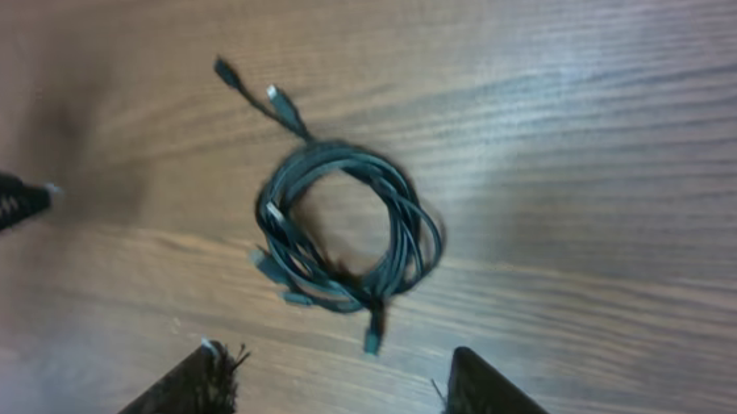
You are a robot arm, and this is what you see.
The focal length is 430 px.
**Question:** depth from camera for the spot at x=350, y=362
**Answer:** Roughly 33.1 cm.

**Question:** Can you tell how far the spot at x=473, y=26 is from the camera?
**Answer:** I'd estimate 27.4 cm.

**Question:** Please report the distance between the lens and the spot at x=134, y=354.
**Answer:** Somewhere near 41.4 cm.

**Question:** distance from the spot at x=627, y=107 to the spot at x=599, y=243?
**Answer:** Roughly 8.1 cm in a straight line.

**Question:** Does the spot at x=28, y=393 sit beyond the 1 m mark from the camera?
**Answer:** Nope

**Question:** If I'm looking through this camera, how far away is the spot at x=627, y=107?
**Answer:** Depth: 25.1 cm.

